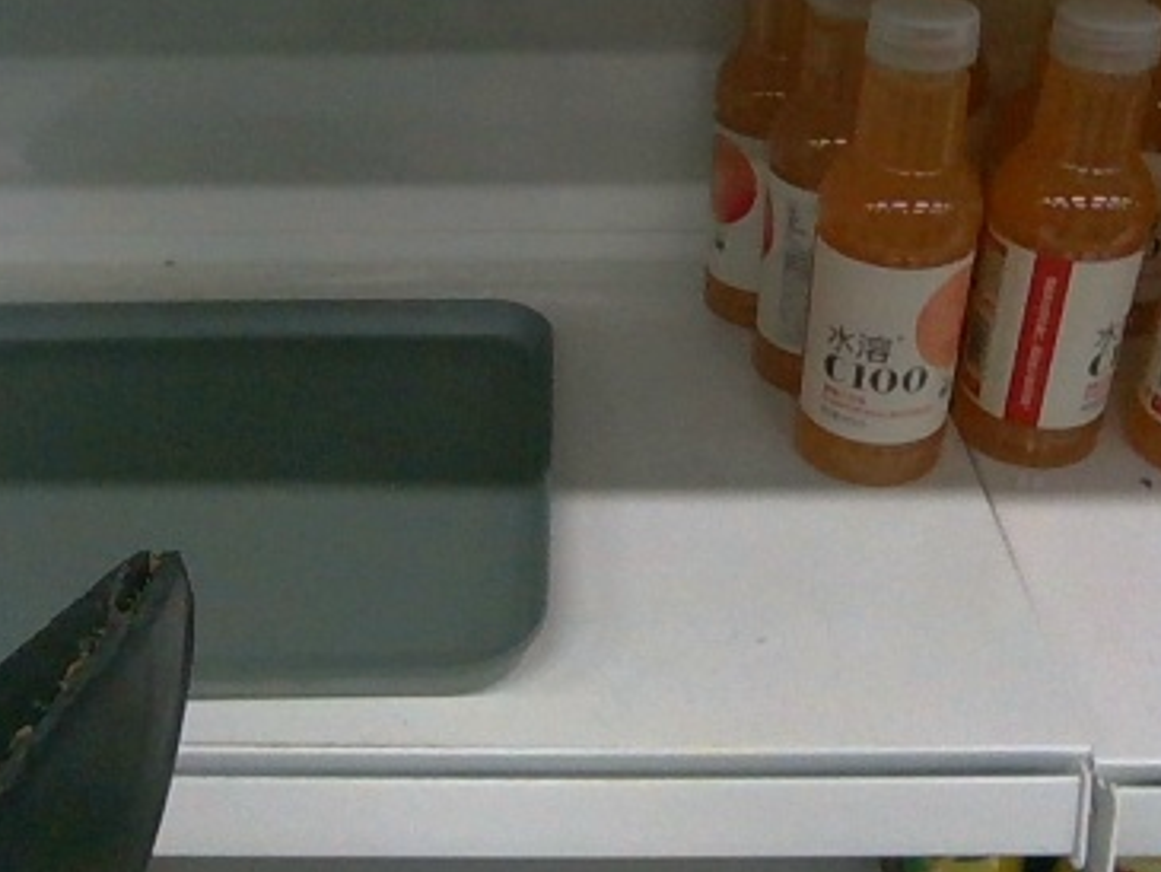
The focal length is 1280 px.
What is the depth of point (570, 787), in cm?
40.1
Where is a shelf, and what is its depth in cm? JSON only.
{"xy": [768, 609], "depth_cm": 46.6}
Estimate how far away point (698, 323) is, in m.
0.636
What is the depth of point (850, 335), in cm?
49.7
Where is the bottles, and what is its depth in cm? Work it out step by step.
Location: (1070, 259)
Opposite edges: (983, 207), (1152, 235)
Apparent size = sqrt((1152 - 983)^2 + (235 - 207)^2) = 171 px
Real size: about 6.5 cm
Distance = focal length * real size / apparent size = 1280 * 6.5 / 171 = 48.7 cm
